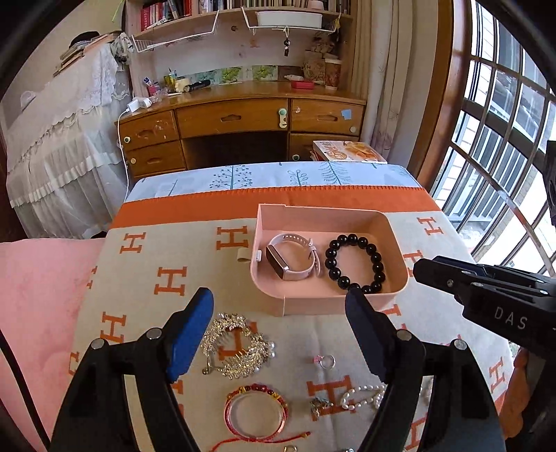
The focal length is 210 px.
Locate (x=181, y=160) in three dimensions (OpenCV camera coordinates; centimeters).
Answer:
(-46.1, -36.5, 91.9)

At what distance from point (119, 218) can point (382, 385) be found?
490 millimetres

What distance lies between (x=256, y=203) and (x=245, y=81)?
1180mm

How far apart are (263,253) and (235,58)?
4.298 feet

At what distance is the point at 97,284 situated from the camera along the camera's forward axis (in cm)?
23.7

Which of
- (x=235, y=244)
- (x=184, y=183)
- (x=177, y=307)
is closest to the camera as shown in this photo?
(x=177, y=307)

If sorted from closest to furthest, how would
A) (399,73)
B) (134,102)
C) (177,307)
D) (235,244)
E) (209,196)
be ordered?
(177,307) → (235,244) → (209,196) → (399,73) → (134,102)

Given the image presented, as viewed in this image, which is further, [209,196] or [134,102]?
[134,102]

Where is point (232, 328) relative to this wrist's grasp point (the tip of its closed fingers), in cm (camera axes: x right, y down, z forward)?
(-4.8, 6.6, 8.4)

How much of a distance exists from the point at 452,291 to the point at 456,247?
277 millimetres

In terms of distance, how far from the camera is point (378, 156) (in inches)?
27.65

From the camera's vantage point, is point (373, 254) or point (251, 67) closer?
point (373, 254)

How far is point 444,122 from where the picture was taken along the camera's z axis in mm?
521

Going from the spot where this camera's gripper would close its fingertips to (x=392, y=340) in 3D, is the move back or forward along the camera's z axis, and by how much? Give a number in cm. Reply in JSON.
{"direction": "back", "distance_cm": 6.3}

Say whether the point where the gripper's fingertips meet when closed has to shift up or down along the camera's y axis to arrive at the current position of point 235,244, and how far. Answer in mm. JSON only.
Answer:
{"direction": "up", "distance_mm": 23}

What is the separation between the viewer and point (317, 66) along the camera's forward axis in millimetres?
892

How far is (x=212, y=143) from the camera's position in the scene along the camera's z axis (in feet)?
3.224

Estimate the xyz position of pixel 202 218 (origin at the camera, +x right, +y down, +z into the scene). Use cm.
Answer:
(-12.0, -2.8, 33.0)

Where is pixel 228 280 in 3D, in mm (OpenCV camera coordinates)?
(-60, 55, 256)

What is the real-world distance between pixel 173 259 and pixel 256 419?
22.8cm

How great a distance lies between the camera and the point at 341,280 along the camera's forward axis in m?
0.240

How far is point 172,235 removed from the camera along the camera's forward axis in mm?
306

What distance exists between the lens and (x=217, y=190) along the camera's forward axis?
14.99 inches

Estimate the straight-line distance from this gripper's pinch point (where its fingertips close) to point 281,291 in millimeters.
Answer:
117

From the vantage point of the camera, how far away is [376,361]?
0.068 meters

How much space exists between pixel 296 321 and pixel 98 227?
4.662 feet
